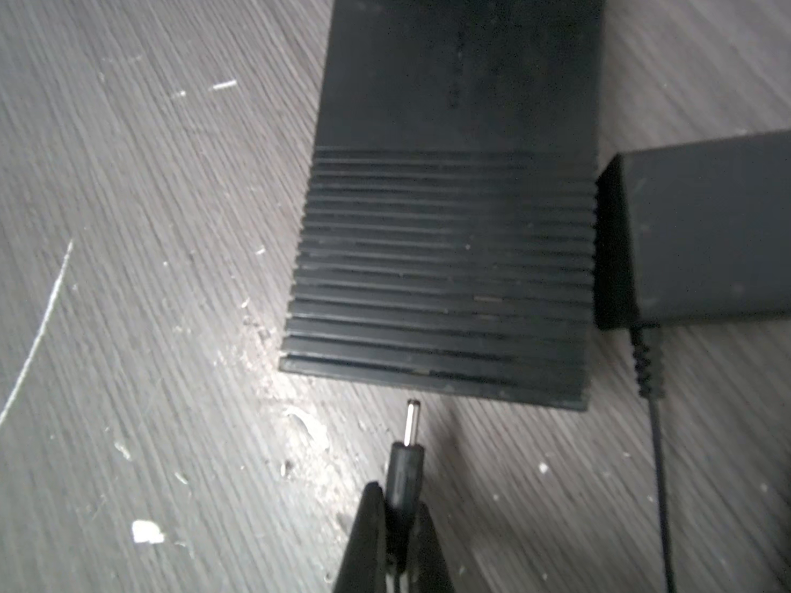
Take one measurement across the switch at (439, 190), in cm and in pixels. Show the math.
Actual size ≈ 6.8 cm
Edge pixels: (308, 183), (596, 200)
Apparent size = √((596 − 308)² + (200 − 183)²) = 289 px
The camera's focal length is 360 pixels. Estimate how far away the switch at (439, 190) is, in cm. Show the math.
Distance from the camera = focal length × actual size ÷ apparent size = 360 × 6.8 ÷ 289 = 8.5 cm
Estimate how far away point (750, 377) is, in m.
0.089
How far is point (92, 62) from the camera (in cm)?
13.9
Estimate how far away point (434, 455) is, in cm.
9.9
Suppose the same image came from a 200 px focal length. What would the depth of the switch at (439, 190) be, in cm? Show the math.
Distance from the camera = focal length × actual size ÷ apparent size = 200 × 6.8 ÷ 289 = 4.7 cm
